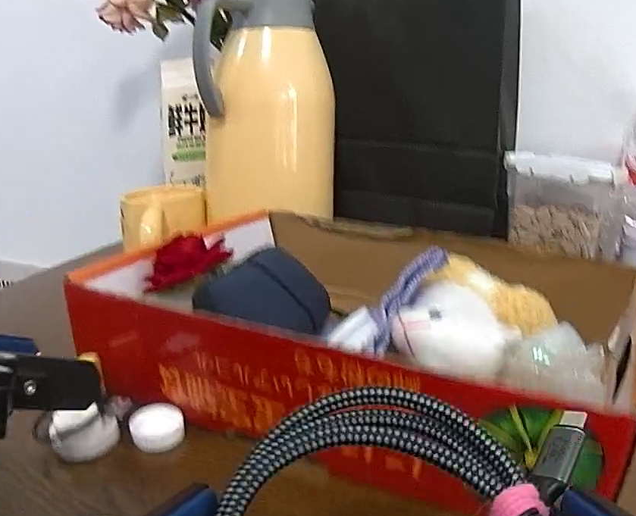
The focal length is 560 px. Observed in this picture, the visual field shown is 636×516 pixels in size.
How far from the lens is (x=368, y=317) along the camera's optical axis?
328 millimetres

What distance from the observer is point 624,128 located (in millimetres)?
607

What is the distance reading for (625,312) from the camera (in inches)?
14.52

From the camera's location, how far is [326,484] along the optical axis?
0.818ft

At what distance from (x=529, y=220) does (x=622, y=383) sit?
349 millimetres

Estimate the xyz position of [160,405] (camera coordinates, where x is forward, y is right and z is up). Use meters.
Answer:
(0.299, -0.089, -0.079)

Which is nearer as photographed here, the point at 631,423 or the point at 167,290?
the point at 631,423

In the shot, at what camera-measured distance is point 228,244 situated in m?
0.47

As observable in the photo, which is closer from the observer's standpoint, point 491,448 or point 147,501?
point 491,448

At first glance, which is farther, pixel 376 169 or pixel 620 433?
pixel 376 169

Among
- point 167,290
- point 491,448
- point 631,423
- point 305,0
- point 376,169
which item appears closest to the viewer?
point 491,448

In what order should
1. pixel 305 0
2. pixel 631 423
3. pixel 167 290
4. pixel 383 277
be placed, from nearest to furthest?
1. pixel 631 423
2. pixel 167 290
3. pixel 383 277
4. pixel 305 0

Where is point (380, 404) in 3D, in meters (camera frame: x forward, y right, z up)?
(0.147, 0.016, -0.039)

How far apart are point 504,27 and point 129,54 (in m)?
0.68

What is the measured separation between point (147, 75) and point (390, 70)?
1.633ft

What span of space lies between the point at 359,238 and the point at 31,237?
100.8cm

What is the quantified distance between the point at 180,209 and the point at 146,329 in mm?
308

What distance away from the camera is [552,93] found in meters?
0.64

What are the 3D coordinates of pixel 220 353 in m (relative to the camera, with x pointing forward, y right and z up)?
(0.269, -0.047, -0.045)

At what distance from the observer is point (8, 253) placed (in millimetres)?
1263

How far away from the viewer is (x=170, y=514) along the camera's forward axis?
0.11 meters

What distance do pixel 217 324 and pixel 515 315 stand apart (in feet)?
0.57

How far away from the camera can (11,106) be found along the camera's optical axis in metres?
1.14
